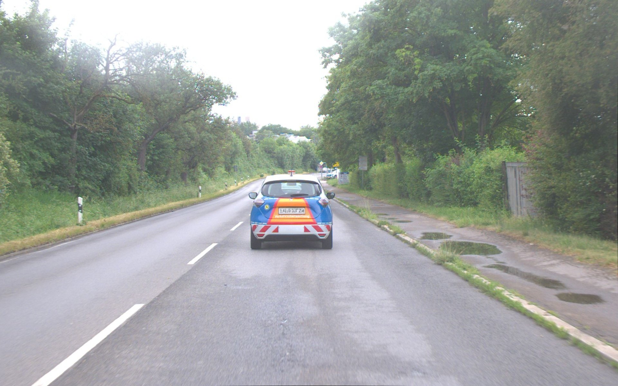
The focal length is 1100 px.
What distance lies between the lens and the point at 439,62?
4674 cm

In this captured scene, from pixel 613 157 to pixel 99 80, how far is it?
3165 centimetres

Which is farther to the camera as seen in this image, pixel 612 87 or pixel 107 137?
pixel 107 137

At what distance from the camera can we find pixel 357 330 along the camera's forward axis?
37.3 feet

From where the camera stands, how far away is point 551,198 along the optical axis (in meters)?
25.3

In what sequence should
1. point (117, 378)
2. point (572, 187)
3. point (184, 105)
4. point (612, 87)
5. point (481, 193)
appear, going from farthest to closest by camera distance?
1. point (184, 105)
2. point (481, 193)
3. point (572, 187)
4. point (612, 87)
5. point (117, 378)

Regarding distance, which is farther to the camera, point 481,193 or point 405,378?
point 481,193

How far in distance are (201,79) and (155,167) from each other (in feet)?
22.8

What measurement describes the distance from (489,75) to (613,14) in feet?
82.7

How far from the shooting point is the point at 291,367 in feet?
30.0

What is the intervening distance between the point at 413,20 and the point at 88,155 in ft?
52.8

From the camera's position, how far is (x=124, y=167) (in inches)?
2384

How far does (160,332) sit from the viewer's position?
11195 mm

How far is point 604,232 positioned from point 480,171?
15.6 m

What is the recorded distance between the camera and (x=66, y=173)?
49.9 metres

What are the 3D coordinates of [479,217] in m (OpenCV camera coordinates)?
(5.41, 0.89, 34.52)

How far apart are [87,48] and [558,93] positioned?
1539 inches

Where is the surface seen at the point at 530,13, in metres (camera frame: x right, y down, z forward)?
(4.88, -3.81, 24.07)

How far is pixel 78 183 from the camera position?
50.4 m

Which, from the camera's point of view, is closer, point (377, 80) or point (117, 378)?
point (117, 378)

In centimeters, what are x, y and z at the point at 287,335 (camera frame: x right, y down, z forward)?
(-19, 146, 1111)

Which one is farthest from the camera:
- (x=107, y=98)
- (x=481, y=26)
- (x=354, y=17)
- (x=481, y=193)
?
(x=354, y=17)

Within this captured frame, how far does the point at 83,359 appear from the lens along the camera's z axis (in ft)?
31.2
